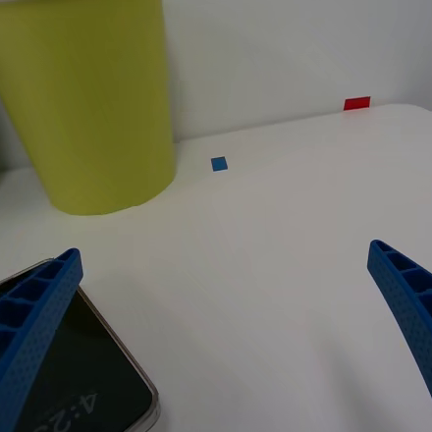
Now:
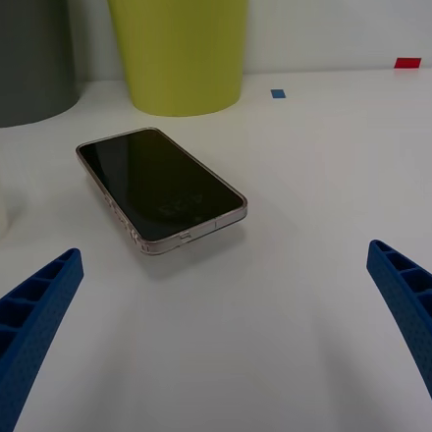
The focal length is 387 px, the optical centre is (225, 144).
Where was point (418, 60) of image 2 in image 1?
[368, 99]
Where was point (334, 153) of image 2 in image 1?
[284, 249]
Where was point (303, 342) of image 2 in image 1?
out of view
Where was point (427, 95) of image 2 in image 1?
[382, 144]
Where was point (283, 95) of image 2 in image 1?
[224, 165]
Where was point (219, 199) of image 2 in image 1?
[120, 396]
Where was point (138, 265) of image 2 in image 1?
out of view
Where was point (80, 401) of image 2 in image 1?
out of view
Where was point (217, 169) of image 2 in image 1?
[142, 297]
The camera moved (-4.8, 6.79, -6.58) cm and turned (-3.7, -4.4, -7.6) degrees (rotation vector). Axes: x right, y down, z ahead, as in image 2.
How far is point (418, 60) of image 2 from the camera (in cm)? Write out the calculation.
In image 1: (368, 99)
Lens distortion: small
With the camera's turn undone = (368, 99) rotated by (3.7, 4.4, 7.6) degrees = (411, 94)
Disparity in y = 94 - 60 = 34 px
Pixels from centre = 94 - 144 = -50 px
Depth = (focal length · move down - pixels from centre · move ahead) / disparity = (387 · 6.79 - (-50) · (-6.58)) / 34 = (2627.73 - 329) / 34 = 2298.73 / 34 = 67.6 cm
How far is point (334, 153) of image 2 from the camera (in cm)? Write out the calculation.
In image 1: (284, 249)
Lens distortion: small
With the camera's turn undone = (284, 249) rotated by (3.7, 4.4, 7.6) degrees = (301, 233)
Disparity in y = 233 - 153 = 80 px
Pixels from centre = 233 - 144 = 89 px
Depth = (focal length · move down - pixels from centre · move ahead) / disparity = (387 · 6.79 - 89 · (-6.58)) / 80 = (2627.73 - (-585.62)) / 80 = 3213.35 / 80 = 40.2 cm
